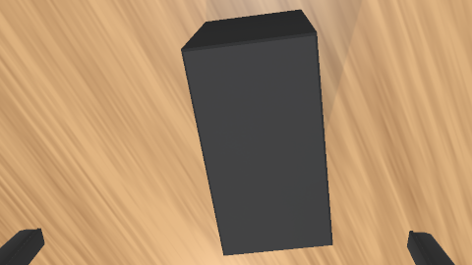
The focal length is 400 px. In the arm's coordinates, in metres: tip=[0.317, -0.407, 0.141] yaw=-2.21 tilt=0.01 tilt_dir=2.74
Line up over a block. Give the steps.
Block: pixel (262, 131)
Spot straight below the gripper: (237, 146)
Offset right in the picture ≈ 0.009 m
Offset up in the picture ≈ 0.006 m
Picture right, in the arm's axes = (cos(yaw), sin(yaw)) = (cos(-2.21), sin(-2.21)) = (-0.597, -0.803)
Picture up, in the arm's axes = (-sin(yaw), cos(yaw)) = (0.803, -0.597)
Move = offset right × picture right + offset up × picture up = 0.009 × (-0.597, -0.803) + 0.006 × (0.803, -0.597) = (-0.001, -0.011) m
Goal = tip + move = (0.317, -0.407) + (-0.001, -0.011) = (0.316, -0.418) m
Distance to move = √((-0.001)² + (-0.011)²) = 0.011 m
Lined up to begin with (within 0.02 m)? 0.011 < 0.02, so yes
